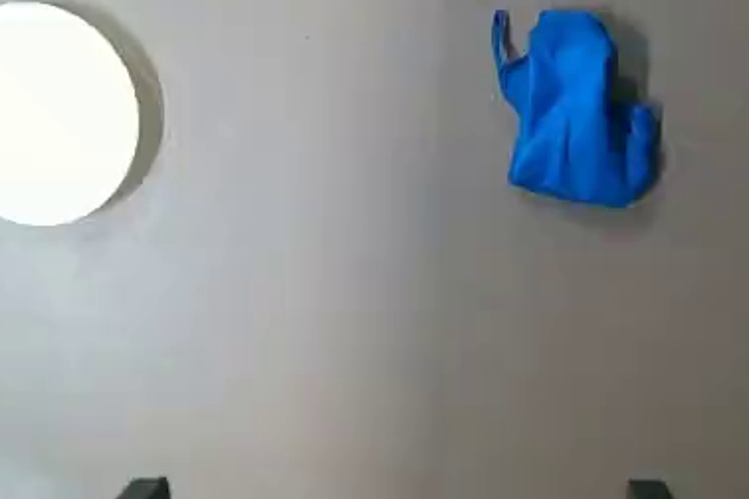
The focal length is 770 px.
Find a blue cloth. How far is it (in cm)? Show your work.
Pixel: (587, 147)
Edges: (575, 10), (575, 200)
Apparent size = 200 - 10 = 190 px
Real size ≈ 14.8 cm
Distance from the camera = focal length × real size / apparent size = 770 × 14.8 / 190 = 60.0 cm
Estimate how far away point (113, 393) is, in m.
0.690
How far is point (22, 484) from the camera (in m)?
0.711
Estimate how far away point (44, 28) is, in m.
0.639
